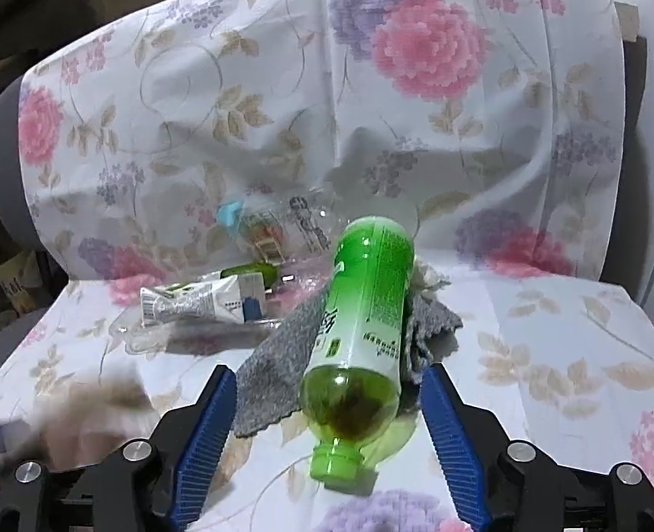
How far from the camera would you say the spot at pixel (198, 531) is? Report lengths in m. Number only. 0.203
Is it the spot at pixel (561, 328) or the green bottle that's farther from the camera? spot at pixel (561, 328)
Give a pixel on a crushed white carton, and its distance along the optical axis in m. (189, 304), 0.318m
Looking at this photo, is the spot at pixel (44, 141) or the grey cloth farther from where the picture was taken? spot at pixel (44, 141)
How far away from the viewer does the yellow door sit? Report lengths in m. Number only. not in frame
